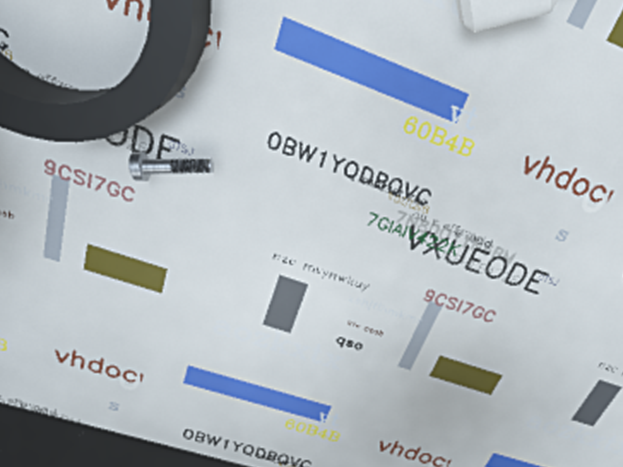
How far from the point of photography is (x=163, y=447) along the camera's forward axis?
55.0 centimetres

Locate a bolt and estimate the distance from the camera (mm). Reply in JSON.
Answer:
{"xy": [165, 166], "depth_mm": 247}

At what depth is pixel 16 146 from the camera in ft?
0.85

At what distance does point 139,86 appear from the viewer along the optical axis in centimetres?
21.9

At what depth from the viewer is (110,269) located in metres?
0.28

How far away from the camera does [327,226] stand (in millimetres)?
258

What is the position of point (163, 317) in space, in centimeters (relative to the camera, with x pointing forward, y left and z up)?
(28.7, 6.8, -4.0)

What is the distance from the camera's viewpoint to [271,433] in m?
0.31

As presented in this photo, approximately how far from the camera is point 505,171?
0.24 metres

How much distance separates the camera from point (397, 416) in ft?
0.98
